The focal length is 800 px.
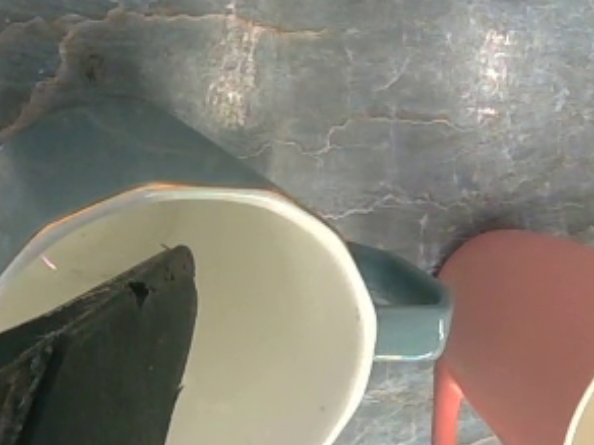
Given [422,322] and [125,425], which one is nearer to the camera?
[125,425]

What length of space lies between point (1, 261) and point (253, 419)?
0.228 feet

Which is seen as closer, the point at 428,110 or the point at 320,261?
the point at 320,261

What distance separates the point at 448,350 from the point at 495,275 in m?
0.04

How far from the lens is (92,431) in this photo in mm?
113

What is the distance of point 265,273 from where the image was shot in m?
0.20

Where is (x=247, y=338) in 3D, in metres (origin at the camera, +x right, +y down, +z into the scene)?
(-0.011, 0.028, 0.202)

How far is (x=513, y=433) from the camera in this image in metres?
0.26

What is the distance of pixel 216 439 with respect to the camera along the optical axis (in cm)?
19.0

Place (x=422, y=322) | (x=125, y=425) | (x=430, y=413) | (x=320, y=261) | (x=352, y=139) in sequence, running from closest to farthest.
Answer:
(x=125, y=425)
(x=320, y=261)
(x=422, y=322)
(x=352, y=139)
(x=430, y=413)

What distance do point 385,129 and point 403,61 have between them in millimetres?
26

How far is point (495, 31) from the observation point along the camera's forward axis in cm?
29.3

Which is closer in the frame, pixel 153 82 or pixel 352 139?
pixel 153 82

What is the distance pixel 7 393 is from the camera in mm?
93

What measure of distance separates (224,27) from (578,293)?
14.5 cm

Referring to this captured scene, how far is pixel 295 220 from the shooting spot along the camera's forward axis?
0.16m

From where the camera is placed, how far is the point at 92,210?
0.484 feet

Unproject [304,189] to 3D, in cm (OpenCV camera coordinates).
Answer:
(0.3, -1.2, 28.8)

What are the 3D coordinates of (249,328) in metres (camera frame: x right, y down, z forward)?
(-0.011, 0.026, 0.202)

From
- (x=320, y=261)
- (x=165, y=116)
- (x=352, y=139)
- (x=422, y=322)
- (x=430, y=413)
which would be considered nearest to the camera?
(x=320, y=261)

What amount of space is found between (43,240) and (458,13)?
0.623ft

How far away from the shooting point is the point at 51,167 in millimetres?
187

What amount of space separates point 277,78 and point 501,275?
108 mm
